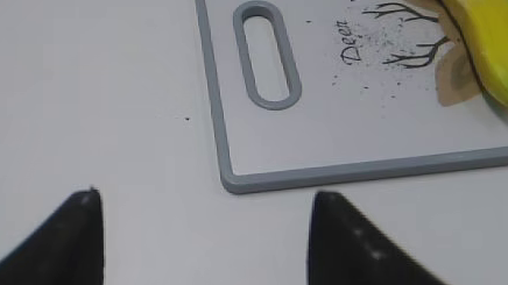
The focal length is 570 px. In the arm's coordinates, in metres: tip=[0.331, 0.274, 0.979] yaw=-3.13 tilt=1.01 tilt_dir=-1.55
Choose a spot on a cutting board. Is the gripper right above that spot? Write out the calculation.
Cutting board: at (221, 101)
Where the gripper would land: below the image
Offset right in the image ≈ 0.015 m
Offset up in the image ≈ 0.198 m
Image right, in the arm's axes = (cos(yaw), sin(yaw)) = (cos(-3.13), sin(-3.13)) = (-1.000, -0.012)
Image up, in the arm's axes = (-sin(yaw), cos(yaw)) = (0.012, -1.000)
Move = offset right × image right + offset up × image up = 0.015 × (-1.000, -0.012) + 0.198 × (0.012, -1.000) = (-0.013, -0.198) m
Target = tip + move = (0.331, 0.274) + (-0.013, -0.198) = (0.318, 0.076) m
Length of the move = √((-0.013)² + (-0.198)²) = 0.198 m
Lined up (within 0.02 m)? 0.198 ≥ 0.02, so no
